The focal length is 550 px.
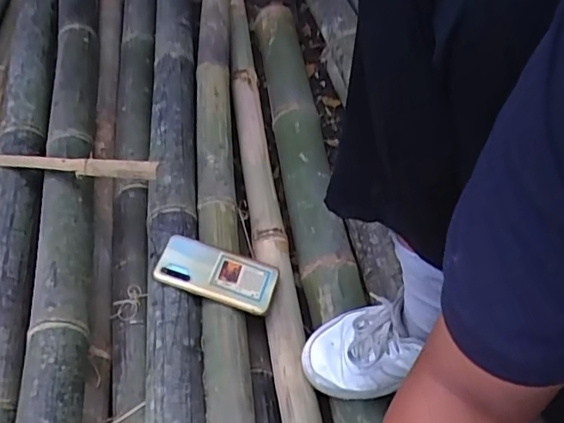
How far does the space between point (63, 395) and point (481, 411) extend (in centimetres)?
47.3

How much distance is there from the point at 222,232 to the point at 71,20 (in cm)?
67.9

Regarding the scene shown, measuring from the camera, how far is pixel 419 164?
479 millimetres

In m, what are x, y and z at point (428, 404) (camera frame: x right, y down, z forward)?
(0.098, 0.129, 0.368)

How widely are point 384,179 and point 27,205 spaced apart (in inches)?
23.85

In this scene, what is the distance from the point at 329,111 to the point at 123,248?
1.651ft

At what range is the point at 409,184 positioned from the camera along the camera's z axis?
0.485 meters

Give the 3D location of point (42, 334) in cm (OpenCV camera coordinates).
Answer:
(-29.4, 15.2, 67.5)

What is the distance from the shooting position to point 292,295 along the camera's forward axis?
0.782 meters

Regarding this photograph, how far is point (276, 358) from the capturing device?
71.3 cm

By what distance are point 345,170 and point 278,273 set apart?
0.988 ft

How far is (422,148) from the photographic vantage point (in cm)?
46.8

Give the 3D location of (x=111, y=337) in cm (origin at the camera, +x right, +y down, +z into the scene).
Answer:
(-25.0, 18.5, 80.4)

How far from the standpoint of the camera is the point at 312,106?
1.073 meters

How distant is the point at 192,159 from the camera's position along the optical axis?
2.908ft

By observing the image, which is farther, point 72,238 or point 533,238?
point 72,238

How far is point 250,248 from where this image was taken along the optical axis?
831 mm

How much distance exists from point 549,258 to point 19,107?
3.110 feet

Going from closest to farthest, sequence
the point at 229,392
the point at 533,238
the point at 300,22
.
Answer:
the point at 533,238
the point at 229,392
the point at 300,22

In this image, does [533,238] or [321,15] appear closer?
[533,238]

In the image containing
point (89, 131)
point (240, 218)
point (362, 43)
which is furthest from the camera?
point (89, 131)

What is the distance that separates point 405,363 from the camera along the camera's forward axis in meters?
0.597

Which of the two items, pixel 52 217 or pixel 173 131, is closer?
pixel 52 217
